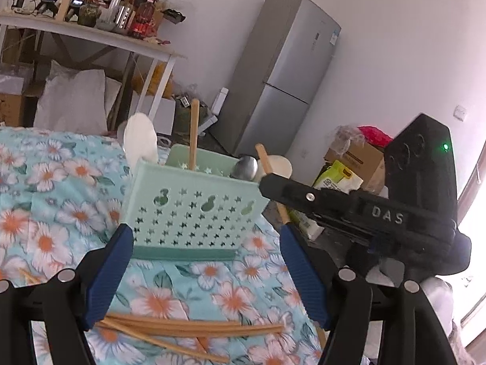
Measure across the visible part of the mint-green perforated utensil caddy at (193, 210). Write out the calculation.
Real size: about 15.4 cm
Edges: (187, 260), (202, 149)
Size in the image = sqrt((202 - 187)^2 + (260 - 149)^2) = 112 px
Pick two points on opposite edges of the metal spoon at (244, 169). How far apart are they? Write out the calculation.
Real size: about 3.0 cm
Edges: (239, 179), (252, 156)
Size in the image = sqrt((252 - 239)^2 + (179 - 156)^2) = 26 px
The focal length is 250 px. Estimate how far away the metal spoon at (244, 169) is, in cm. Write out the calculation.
Distance from the camera = focal length * real size / size in the image = 250 * 3.0 / 26 = 28.8 cm
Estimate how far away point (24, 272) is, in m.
0.180
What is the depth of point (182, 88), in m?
2.159
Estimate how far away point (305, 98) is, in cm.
213.9
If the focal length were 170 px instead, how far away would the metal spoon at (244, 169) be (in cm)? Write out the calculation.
Distance from the camera = focal length * real size / size in the image = 170 * 3.0 / 26 = 19.6 cm
